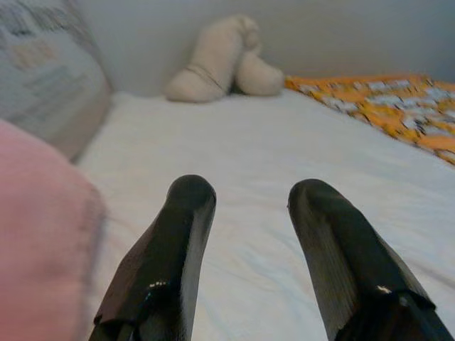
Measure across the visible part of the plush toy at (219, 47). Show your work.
Physical size: about 26.5 cm
Opposite edges: (217, 22), (225, 95)
Apparent size = sqrt((225 - 217)^2 + (95 - 22)^2) = 73 px
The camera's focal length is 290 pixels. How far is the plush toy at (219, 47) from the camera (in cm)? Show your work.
Distance from the camera = focal length * physical size / apparent size = 290 * 26.5 / 73 = 105.3 cm
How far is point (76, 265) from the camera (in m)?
0.28
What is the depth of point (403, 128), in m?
0.80
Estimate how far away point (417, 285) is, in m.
0.06
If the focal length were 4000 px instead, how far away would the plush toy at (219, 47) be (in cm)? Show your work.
Distance from the camera = focal length * physical size / apparent size = 4000 * 26.5 / 73 = 1452.1 cm
